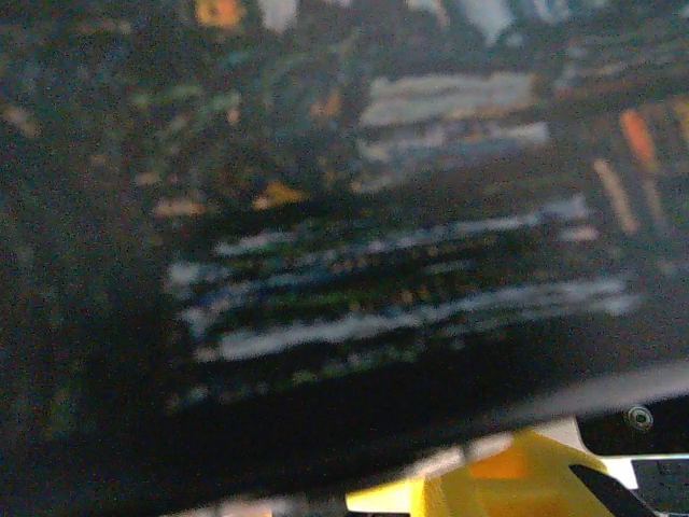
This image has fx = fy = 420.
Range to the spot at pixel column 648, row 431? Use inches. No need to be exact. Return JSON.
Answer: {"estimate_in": 5}
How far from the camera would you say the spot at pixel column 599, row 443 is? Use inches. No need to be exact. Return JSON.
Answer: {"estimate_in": 6}
